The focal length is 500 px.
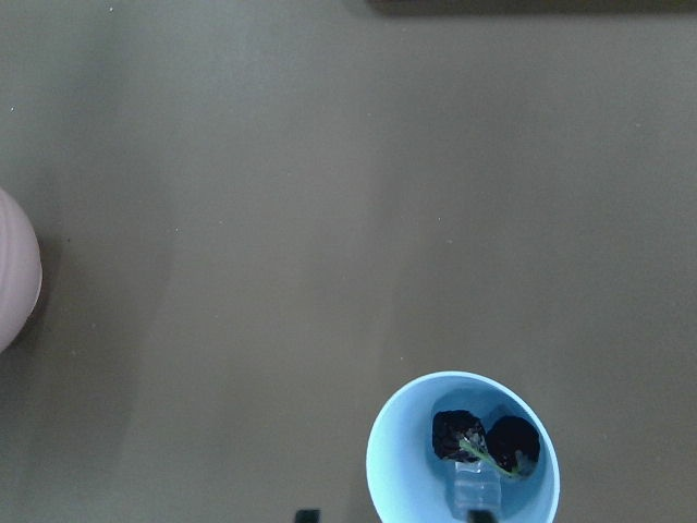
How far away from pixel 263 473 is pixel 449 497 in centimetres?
13.1

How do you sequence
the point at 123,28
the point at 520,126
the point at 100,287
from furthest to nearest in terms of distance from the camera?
the point at 123,28
the point at 100,287
the point at 520,126

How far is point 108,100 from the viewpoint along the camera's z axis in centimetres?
46.7

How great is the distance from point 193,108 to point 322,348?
0.766 feet

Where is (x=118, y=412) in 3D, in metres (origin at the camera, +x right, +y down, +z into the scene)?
(-0.180, 0.118, 0.391)

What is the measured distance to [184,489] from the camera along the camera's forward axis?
352mm

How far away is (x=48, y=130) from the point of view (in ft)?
1.63

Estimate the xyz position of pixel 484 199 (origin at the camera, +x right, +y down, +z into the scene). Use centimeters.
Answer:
(8.1, -3.6, 30.3)

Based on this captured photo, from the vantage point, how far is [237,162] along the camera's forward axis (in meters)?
0.39

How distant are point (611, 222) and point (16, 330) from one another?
1.451ft

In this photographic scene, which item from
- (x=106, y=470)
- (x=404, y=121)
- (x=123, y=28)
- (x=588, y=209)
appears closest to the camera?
(x=588, y=209)

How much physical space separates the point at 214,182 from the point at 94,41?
0.763ft

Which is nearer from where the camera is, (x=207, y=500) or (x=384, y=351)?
(x=384, y=351)

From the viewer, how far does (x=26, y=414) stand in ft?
1.42

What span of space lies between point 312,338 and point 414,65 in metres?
0.20

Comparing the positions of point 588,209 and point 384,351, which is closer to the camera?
point 588,209

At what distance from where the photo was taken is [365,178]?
0.34 meters

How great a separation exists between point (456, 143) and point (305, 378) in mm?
180

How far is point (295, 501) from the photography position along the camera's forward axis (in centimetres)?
31.7

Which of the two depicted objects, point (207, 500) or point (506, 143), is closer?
point (506, 143)

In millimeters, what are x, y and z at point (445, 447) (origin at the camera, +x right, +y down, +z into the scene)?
(50, 97, 261)

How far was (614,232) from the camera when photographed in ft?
0.89

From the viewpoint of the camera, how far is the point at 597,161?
0.922 feet
